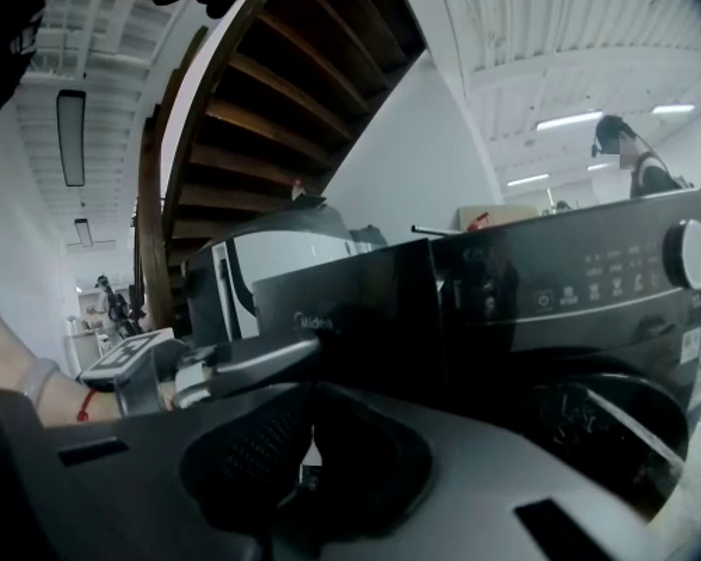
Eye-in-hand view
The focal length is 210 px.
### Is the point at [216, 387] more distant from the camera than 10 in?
no

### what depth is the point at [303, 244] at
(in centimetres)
The point at [303, 244] appears at a camera distance of 57.6 cm.

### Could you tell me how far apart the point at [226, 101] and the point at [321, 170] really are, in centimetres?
A string stretched from the point at [226, 101] to the point at [321, 170] would measure 102.4 cm.

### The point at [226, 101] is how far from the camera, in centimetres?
In camera coordinates, the point at [226, 101] has a depth of 82.8 cm.

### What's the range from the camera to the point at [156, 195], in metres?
Along the camera's viewing axis, the point at [156, 195] is 1.029 m out.

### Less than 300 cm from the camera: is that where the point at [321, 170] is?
yes

